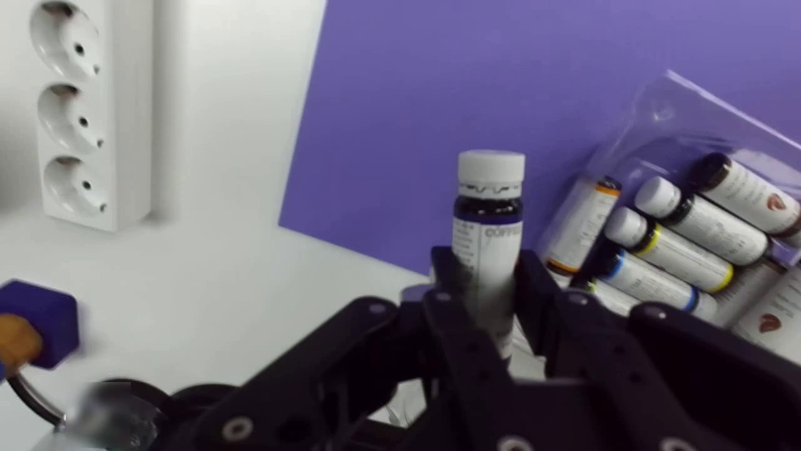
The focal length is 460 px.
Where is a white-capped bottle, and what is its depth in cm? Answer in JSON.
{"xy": [629, 273], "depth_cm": 27.3}
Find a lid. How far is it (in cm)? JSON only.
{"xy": [658, 199], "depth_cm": 26.6}
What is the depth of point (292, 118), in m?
0.285
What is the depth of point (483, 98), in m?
0.271
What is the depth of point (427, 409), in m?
0.090
